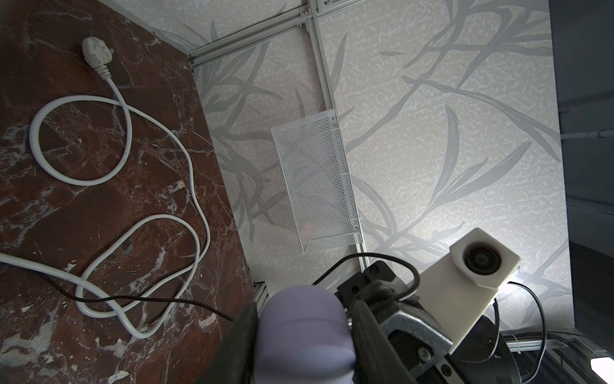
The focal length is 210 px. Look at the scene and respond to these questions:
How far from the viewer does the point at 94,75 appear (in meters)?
0.35

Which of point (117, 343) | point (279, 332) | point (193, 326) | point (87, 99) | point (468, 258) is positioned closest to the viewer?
point (279, 332)

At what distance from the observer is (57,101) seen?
0.29 m

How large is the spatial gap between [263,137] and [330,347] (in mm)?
681

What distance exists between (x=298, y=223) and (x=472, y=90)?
595 millimetres

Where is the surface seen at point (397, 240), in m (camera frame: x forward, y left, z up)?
(0.688, -0.295, -0.148)

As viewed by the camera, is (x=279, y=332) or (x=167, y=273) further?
(x=167, y=273)

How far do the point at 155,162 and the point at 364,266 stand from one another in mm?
617

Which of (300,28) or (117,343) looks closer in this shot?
(117,343)

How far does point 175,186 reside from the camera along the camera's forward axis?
470mm

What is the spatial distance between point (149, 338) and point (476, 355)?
44.5 cm

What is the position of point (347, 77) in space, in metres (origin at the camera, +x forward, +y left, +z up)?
(0.636, -0.122, 0.313)

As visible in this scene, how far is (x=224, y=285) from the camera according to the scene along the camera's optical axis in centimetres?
55.8

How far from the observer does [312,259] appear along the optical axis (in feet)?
2.44

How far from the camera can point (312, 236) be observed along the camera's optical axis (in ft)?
2.28

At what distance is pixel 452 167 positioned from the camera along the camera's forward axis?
63.2 centimetres

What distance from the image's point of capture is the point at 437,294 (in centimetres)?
16.2
